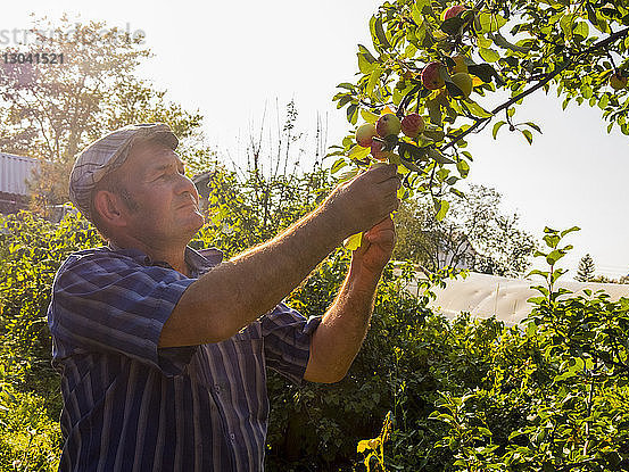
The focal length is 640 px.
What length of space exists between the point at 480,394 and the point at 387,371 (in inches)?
49.5

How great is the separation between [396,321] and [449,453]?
3.85 feet

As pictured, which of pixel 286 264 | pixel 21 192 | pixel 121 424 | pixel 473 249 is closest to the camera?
pixel 286 264

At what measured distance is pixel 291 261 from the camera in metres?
1.24

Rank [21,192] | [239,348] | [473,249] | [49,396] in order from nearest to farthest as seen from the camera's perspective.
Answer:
[239,348] → [49,396] → [21,192] → [473,249]

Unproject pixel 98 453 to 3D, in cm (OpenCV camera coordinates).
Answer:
(-50, 50, 150)

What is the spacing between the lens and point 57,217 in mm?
18461

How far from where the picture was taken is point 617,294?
500 inches

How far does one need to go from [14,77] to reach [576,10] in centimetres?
2949

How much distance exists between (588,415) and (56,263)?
4.59 m

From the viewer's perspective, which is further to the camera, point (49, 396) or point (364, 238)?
point (49, 396)

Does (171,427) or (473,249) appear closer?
(171,427)

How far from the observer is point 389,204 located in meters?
1.29

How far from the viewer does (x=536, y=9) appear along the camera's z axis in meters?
1.81

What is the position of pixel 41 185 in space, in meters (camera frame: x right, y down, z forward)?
(-7.84, -1.44, 18.51)

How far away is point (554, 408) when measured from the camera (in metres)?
2.23

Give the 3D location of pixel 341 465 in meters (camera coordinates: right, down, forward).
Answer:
(0.18, 1.47, 4.11)

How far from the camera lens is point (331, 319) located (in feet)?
6.22

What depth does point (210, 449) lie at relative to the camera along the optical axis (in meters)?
1.55

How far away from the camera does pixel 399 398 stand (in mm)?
3717

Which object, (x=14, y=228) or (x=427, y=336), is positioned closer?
(x=427, y=336)

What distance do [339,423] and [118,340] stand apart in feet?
9.69

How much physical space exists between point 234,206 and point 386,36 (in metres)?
3.63
